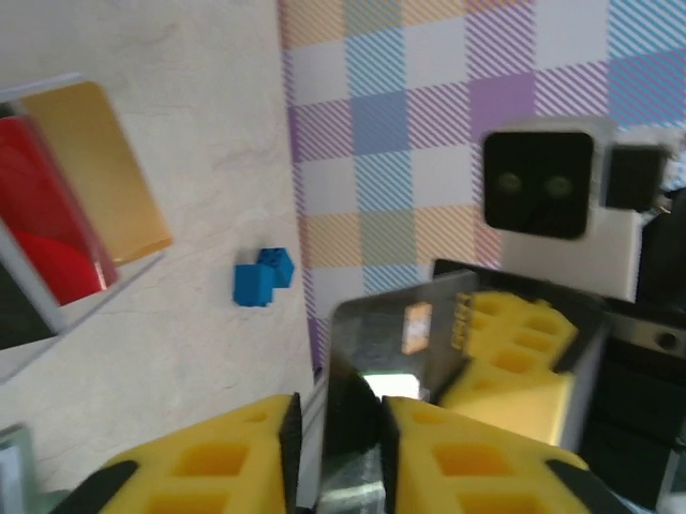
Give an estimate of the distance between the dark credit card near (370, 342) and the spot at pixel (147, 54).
33.8 cm
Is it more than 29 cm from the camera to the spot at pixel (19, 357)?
no
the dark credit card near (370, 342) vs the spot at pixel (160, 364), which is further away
the spot at pixel (160, 364)
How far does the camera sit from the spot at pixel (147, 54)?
32.9 cm
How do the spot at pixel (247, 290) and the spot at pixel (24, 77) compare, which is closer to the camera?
the spot at pixel (24, 77)
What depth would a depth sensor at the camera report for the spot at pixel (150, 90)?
33.1 cm
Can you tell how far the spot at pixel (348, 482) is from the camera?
9.0 cm
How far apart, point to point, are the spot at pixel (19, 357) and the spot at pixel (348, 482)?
22.1 cm
